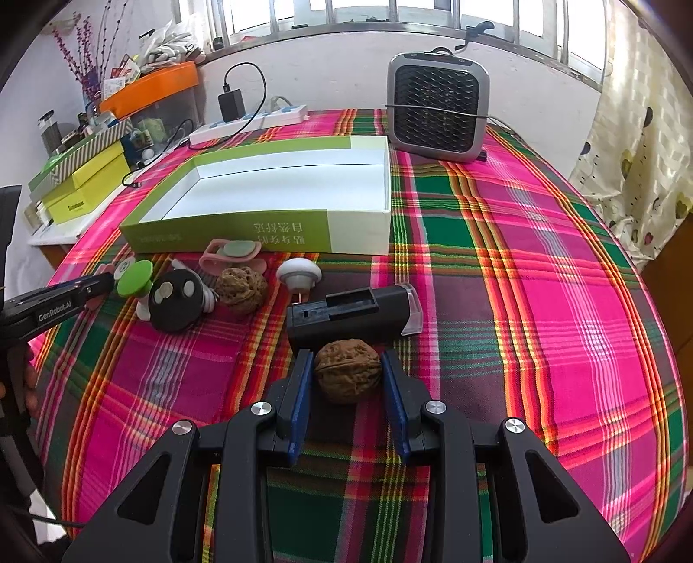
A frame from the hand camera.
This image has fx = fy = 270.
Planning a pinch grasp on the white mushroom-shaped knob @ (299,274): how wide is it?
(A) 2.0 cm (B) 9.2 cm (C) 4.3 cm
(A)

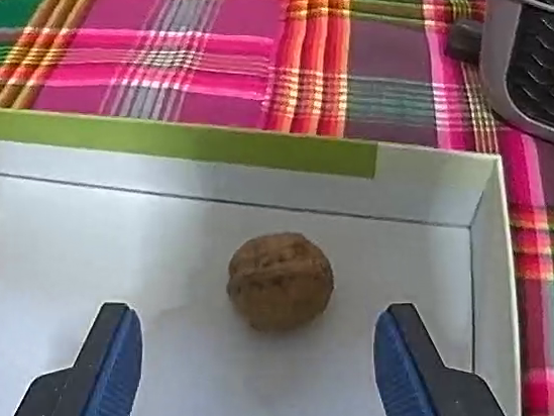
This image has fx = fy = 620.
Planning a pinch grasp on the brown ball @ (282,281): how wide is it?
(A) 1.8 cm (B) 4.7 cm (C) 2.9 cm
(C)

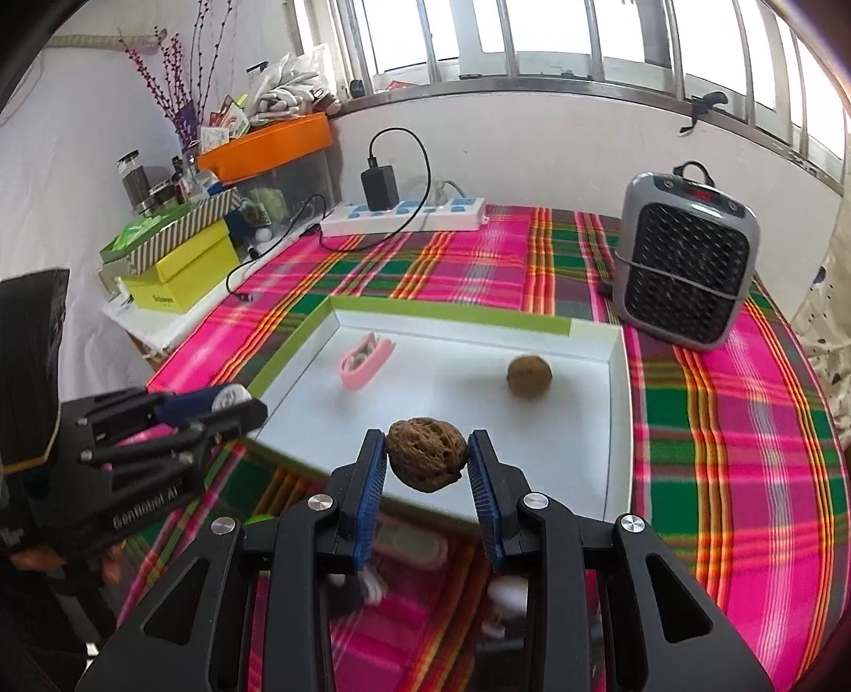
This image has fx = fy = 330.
Planning a pinch grasp on the pink clip: how wide is it?
(A) 1.2 cm (B) 0.3 cm (C) 2.5 cm (D) 0.6 cm
(C)

